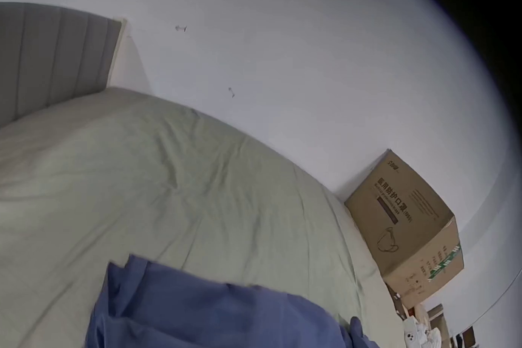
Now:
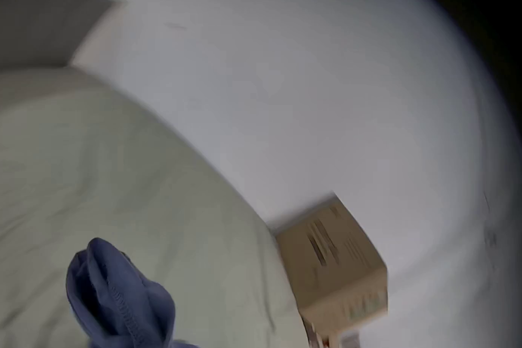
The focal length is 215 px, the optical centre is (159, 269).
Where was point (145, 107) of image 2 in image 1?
[194, 105]
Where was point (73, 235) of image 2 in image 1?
[178, 212]
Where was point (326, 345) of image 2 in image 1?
[412, 314]
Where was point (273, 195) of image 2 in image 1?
[334, 164]
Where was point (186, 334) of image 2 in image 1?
[288, 288]
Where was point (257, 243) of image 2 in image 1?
[330, 212]
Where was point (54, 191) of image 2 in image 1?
[152, 182]
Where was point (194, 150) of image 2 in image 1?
[250, 135]
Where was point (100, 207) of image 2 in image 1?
[192, 190]
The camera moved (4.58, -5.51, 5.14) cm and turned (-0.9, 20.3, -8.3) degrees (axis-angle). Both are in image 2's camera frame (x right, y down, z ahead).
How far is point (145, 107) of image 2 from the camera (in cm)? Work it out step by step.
Match in image 1: (194, 105)
Lens distortion: too large to triangulate
Depth by eye ≈ 81.2 cm
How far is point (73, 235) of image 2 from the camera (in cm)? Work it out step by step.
Match in image 1: (178, 212)
Lens distortion: too large to triangulate
Depth by eye ≈ 29.1 cm
